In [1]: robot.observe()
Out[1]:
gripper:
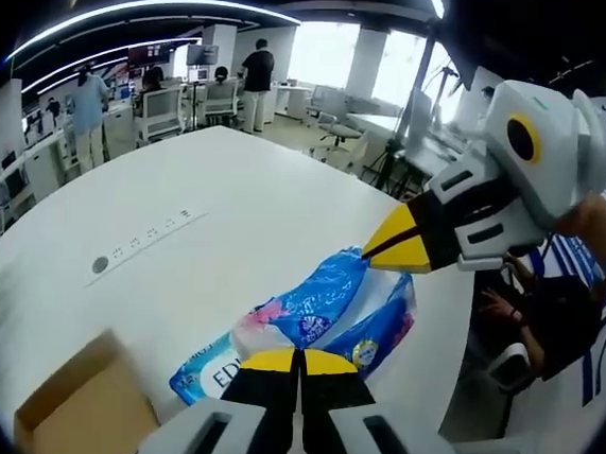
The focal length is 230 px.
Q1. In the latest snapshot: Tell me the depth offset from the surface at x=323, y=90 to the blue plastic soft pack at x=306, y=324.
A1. Close to -3261 millimeters.

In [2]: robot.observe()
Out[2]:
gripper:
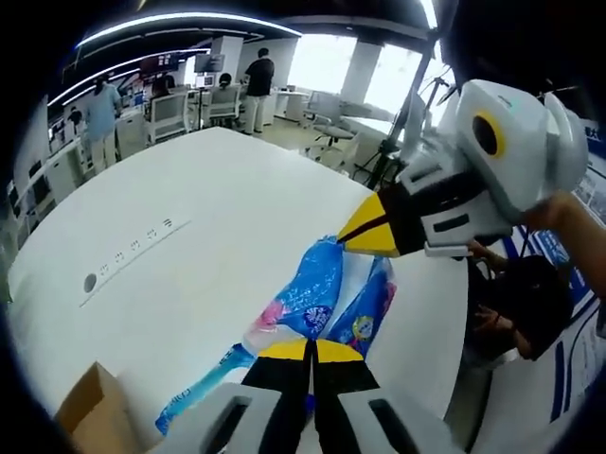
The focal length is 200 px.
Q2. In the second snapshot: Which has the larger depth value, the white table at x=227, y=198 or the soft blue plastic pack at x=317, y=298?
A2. The white table is the farther one.

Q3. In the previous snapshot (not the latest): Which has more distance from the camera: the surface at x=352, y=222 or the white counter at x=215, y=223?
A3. It would be the surface at x=352, y=222.

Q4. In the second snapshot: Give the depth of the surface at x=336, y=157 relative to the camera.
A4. Its depth is about 2541 millimeters.

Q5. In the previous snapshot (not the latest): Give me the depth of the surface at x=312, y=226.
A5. Around 460 millimeters.

